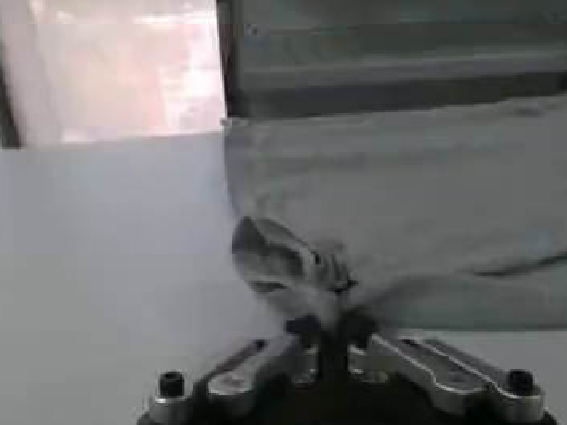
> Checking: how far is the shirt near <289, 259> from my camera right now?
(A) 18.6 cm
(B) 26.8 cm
(B) 26.8 cm
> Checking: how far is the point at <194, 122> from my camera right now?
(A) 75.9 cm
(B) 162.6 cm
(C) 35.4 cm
(B) 162.6 cm
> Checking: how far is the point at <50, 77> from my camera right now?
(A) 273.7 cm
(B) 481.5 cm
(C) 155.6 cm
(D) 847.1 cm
(C) 155.6 cm
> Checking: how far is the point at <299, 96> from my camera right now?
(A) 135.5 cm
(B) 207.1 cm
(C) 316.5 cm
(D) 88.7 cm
(A) 135.5 cm
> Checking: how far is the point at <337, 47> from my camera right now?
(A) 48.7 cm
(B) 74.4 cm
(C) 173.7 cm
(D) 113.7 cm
(D) 113.7 cm
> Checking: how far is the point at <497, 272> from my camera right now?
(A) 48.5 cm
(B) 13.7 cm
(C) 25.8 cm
(C) 25.8 cm
